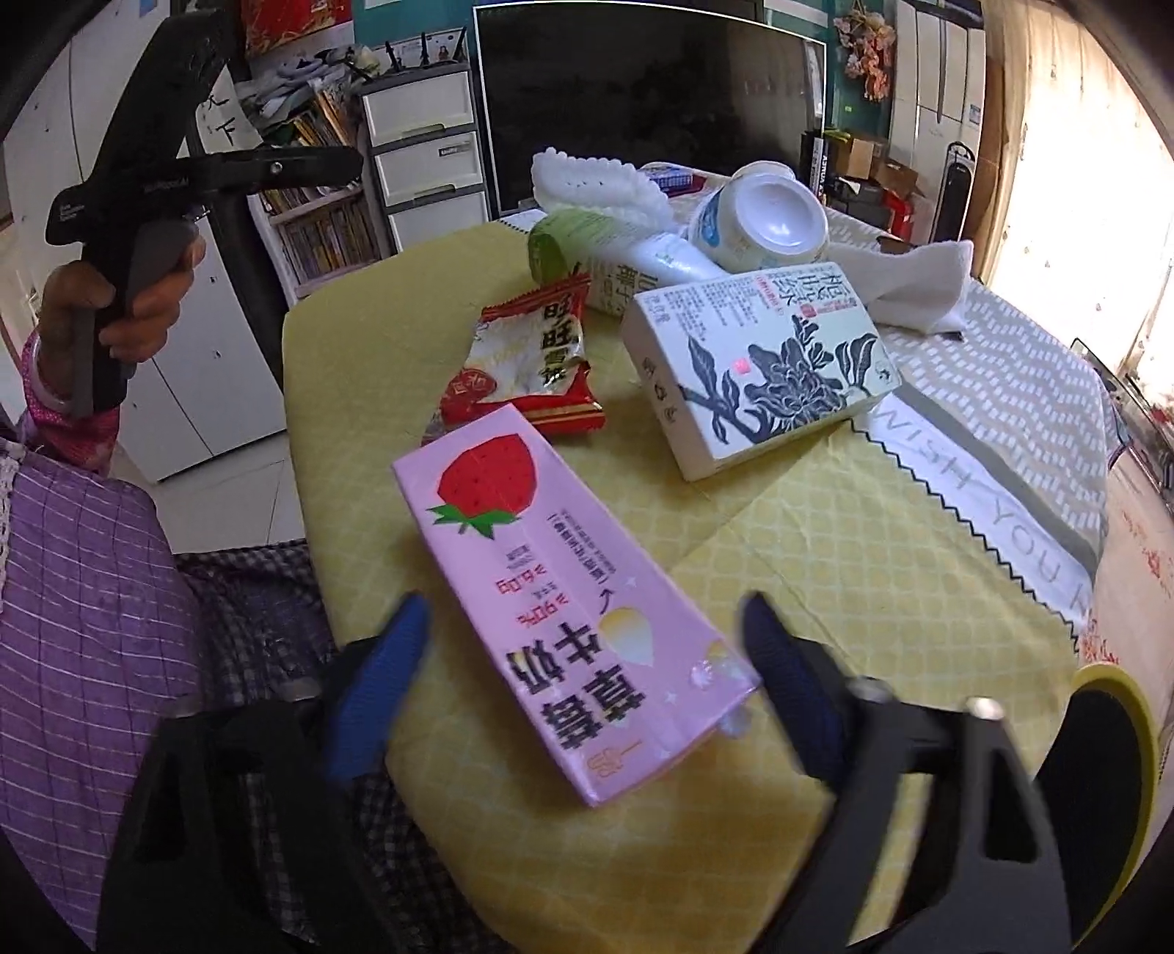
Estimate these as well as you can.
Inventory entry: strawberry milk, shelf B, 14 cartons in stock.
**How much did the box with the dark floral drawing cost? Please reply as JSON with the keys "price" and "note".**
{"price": null, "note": "The price can't be told from the photo."}

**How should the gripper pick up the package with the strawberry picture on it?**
Grip it gently across its narrower sides so the carton isn't crushed.

**the pink milk carton @ (566, 595) broader than 0.033 meters**
yep

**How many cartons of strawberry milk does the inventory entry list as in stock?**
The entry lists 14 cartons in stock.

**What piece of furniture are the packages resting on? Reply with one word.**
Table

